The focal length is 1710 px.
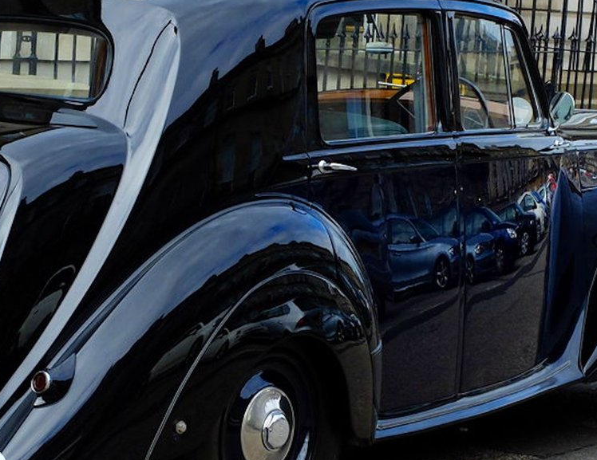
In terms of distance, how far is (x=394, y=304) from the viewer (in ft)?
18.9

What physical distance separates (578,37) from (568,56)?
3.49m

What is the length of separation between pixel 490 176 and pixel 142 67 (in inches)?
62.0

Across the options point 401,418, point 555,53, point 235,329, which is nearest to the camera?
point 235,329

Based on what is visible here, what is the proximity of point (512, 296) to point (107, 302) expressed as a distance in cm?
203

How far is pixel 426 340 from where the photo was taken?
5.94 m

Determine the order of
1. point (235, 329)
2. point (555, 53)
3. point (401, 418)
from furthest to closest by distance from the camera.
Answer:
point (555, 53), point (401, 418), point (235, 329)

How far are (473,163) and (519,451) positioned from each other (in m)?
1.37

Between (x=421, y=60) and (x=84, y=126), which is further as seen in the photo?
(x=421, y=60)

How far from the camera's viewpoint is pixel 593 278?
22.5ft

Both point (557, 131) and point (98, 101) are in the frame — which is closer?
point (98, 101)

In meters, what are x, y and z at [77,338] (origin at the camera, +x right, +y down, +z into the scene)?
(-0.62, 0.30, 4.77)

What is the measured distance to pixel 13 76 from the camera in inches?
217

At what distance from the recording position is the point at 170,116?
5.18 metres

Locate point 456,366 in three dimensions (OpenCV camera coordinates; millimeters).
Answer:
(558, 484, 6134)

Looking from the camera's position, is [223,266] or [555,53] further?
[555,53]

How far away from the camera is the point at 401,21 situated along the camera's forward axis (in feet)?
20.0

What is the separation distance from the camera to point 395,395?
586 centimetres

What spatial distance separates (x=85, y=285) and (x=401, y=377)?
1.43 meters

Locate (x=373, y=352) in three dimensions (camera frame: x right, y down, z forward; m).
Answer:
(0.24, 0.39, 5.54)

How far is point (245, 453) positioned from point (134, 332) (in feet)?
2.00

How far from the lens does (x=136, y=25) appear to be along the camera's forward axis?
210 inches

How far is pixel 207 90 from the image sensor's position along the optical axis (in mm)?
5307
